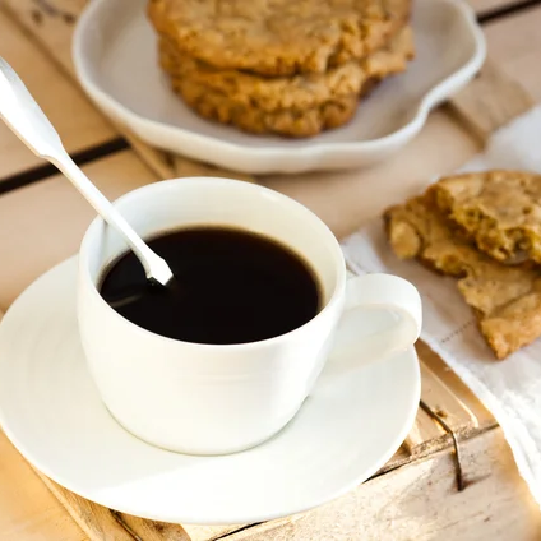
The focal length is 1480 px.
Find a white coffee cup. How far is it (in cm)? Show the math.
Pixel: (239, 371)
Opposite edges: (86, 354), (412, 287)
Apparent size = sqrt((412 - 86)^2 + (354 - 287)^2) = 333 px
Real size: about 10.5 cm
Distance = focal length * real size / apparent size = 1480 * 10.5 / 333 = 46.7 cm
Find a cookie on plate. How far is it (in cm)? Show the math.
Pixel: (287, 86)
Opposite edges: (170, 75), (405, 68)
Apparent size = sqrt((405 - 170)^2 + (75 - 68)^2) = 235 px
Real size: about 9.7 cm
Distance = focal length * real size / apparent size = 1480 * 9.7 / 235 = 61.1 cm
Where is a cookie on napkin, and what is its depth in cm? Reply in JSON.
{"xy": [484, 278], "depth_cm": 56.4}
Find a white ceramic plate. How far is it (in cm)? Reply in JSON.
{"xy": [176, 480], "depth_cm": 46.4}
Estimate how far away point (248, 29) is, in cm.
60.5
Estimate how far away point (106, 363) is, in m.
0.461
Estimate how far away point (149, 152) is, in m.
0.619
